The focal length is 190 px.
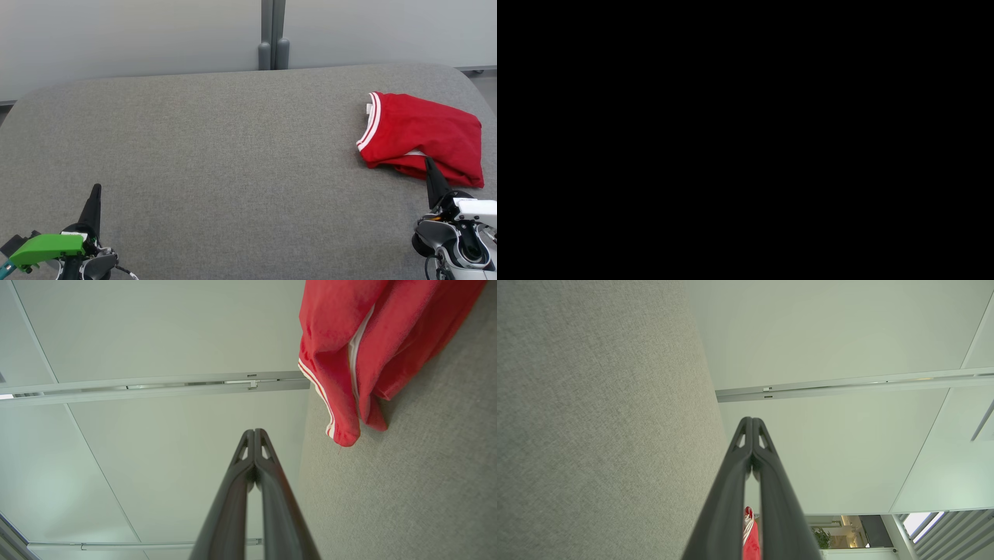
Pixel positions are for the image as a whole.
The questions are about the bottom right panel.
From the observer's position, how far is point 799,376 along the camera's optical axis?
74.3 centimetres

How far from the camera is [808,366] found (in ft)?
2.367

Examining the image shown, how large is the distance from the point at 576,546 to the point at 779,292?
28.44 inches

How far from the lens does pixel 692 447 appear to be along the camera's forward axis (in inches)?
11.75

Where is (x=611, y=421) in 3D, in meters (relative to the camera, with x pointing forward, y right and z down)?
(0.158, -0.113, 0.008)

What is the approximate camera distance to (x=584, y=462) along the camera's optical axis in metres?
0.134

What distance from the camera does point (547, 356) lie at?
4.44 inches

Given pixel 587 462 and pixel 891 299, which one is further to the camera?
pixel 891 299

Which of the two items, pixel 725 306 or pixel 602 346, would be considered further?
pixel 725 306

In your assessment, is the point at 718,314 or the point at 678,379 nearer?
the point at 678,379

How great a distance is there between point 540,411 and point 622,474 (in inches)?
3.20

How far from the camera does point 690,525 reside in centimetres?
27.2

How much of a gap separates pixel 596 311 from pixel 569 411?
83 millimetres

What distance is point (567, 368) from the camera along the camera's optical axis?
125mm

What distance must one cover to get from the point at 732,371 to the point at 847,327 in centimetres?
43.2

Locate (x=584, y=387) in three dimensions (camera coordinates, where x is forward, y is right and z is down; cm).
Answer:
(13.6, -11.8, -1.9)

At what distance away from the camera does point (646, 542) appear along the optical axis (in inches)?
7.45

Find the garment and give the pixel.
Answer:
(752, 536)
